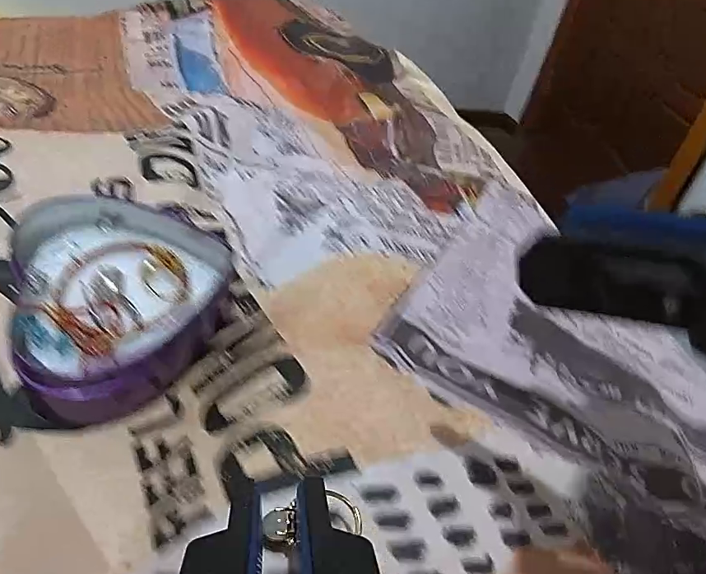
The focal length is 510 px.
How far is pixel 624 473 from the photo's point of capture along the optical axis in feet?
0.601

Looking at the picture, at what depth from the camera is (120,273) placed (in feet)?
0.657

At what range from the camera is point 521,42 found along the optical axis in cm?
196.7

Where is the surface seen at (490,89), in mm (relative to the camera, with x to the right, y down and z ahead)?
(624, -890, 2090)

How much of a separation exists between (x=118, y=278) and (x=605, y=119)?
205.7cm

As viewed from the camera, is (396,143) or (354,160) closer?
(354,160)

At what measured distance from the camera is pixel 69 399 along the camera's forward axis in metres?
0.158

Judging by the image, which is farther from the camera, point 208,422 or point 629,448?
point 629,448

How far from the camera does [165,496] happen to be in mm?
146

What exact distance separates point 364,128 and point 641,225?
0.463 meters

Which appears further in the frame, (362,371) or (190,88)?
(190,88)

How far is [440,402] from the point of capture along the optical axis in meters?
0.190

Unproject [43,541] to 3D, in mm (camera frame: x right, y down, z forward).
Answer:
(-99, 80, 125)

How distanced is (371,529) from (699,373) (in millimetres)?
330

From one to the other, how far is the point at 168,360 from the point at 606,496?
7.10 inches

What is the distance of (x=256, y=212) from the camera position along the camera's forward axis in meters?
0.298

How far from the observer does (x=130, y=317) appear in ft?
0.605
